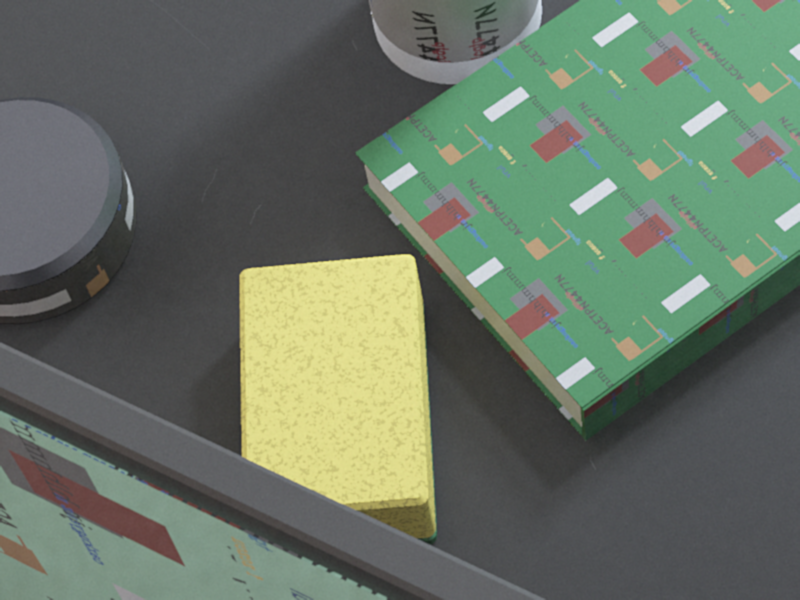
Need depth of the sponge seen at (341, 385) from the camera. (Unit: inches) Round it. Spell it out.

thirty-one inches

How distant is pixel (186, 94) from the sponge seen at (341, 385)? (Unit: inches) Round it. Spell it out.

seven inches

Estimate depth: pixel (565, 300). (Unit: inches) Round it. Spell it out.

thirty-two inches

Depth reading at pixel (793, 285)? (Unit: inches) Round it. Spell it out.

thirty-three inches

What's the range from the camera to pixel (262, 277)? (Unit: inches) Round it. Spell it out.

thirty-two inches

